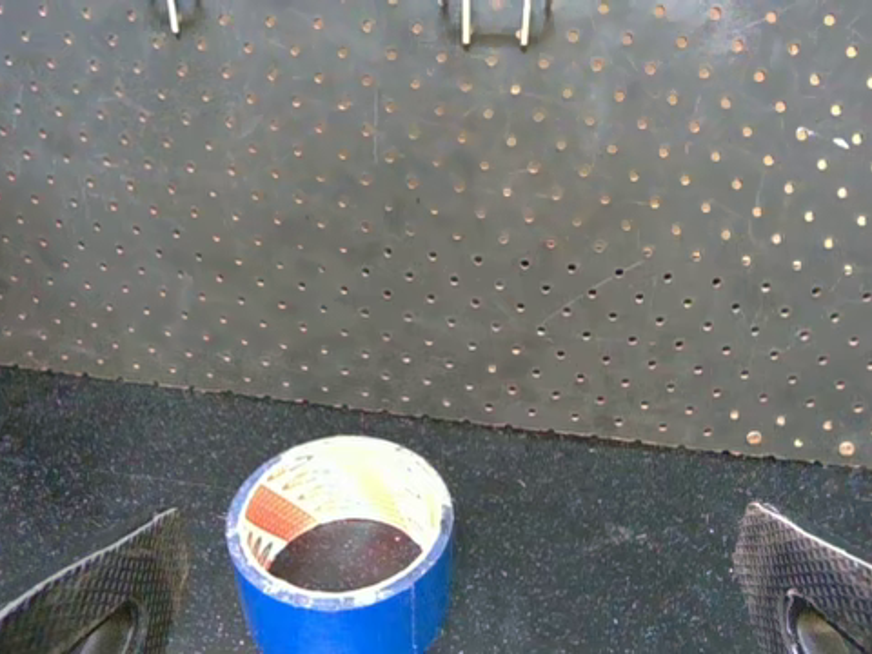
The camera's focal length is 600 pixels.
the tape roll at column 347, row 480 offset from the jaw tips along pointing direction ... 14.1 cm
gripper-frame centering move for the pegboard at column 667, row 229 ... 10.3 cm right, 2.7 cm down
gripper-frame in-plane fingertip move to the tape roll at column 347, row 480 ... 5.8 cm left, 12.2 cm down
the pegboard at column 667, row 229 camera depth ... 31.4 cm
